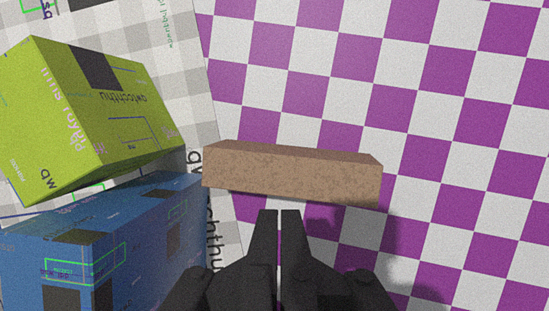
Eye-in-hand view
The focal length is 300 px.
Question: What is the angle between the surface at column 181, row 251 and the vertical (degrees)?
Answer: Approx. 0 deg.

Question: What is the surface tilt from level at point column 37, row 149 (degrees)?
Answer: Approx. 0 deg.

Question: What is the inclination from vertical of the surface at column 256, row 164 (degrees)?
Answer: Approx. 90 deg.

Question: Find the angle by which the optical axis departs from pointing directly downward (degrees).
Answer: Approx. 12 deg.

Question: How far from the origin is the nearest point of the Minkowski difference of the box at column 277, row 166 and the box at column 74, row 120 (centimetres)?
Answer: Approx. 3.3 centimeters.

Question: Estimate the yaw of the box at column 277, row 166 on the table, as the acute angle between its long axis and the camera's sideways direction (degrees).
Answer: Approx. 5 deg.

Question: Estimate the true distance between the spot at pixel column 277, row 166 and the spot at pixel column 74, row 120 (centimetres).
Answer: Approx. 10.5 centimeters.

